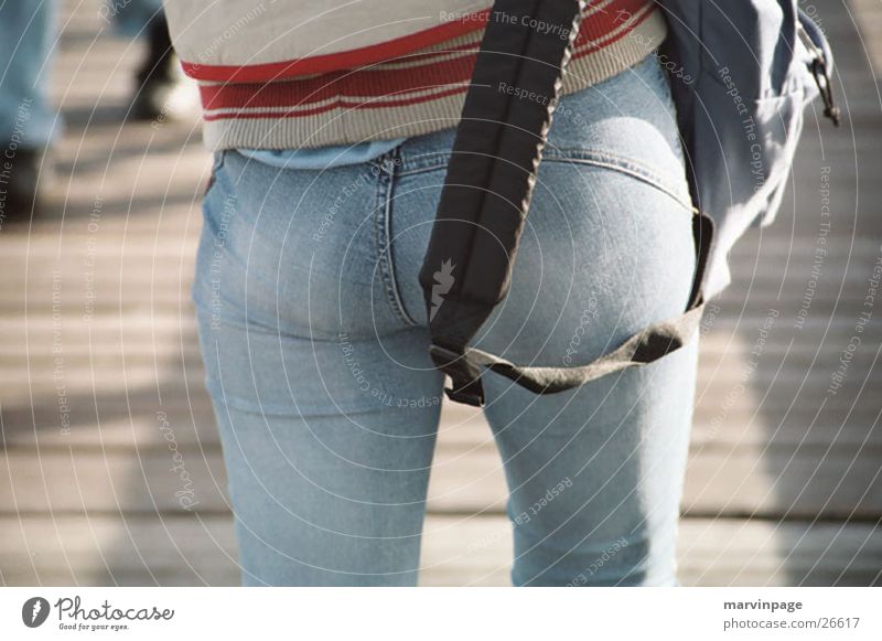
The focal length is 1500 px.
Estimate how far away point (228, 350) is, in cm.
112.9
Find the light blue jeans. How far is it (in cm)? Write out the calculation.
Position in the image: (383, 387)
Edges: (215, 414), (687, 286)
Size in the image = sqrt((687 - 215)^2 + (414 - 286)^2) = 489 px
Real size: about 36.1 cm
Depth = focal length * real size / size in the image = 1500 * 36.1 / 489 = 110.7 cm
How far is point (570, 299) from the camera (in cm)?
103.5
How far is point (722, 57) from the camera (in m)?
1.100
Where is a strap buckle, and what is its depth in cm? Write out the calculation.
Position in the image: (459, 375)
Edges: (434, 343), (481, 405)
Size in the image = sqrt((481 - 434)^2 + (405 - 343)^2) = 78 px
Real size: about 5.3 cm
Depth = focal length * real size / size in the image = 1500 * 5.3 / 78 = 101.9 cm
